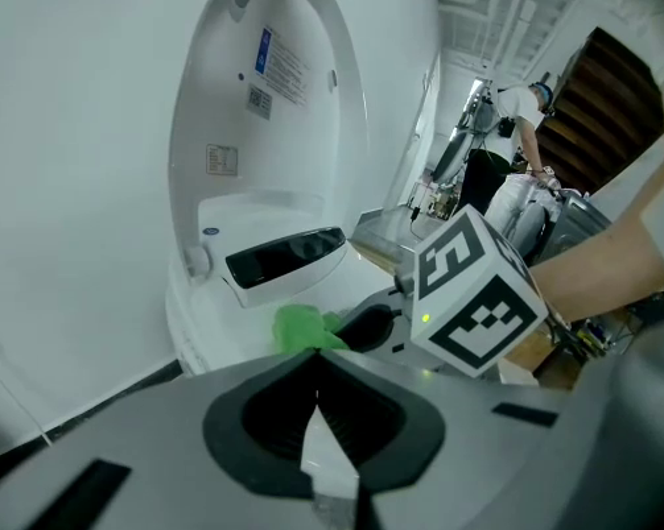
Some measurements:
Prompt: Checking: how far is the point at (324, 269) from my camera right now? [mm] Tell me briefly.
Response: Around 339 millimeters.

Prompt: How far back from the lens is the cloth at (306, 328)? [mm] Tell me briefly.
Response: Looks like 183 millimeters.

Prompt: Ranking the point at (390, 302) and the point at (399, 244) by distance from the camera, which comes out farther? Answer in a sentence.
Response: That's the point at (399, 244).

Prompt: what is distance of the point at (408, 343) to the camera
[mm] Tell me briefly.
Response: About 145 millimeters.

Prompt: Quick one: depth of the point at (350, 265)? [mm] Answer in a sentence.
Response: I'd say 424 millimeters.

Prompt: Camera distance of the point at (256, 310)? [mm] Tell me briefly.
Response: Looks like 214 millimeters.

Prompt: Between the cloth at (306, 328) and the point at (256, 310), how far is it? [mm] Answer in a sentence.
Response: I'd say 69 millimeters.

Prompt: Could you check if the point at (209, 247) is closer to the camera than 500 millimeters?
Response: yes

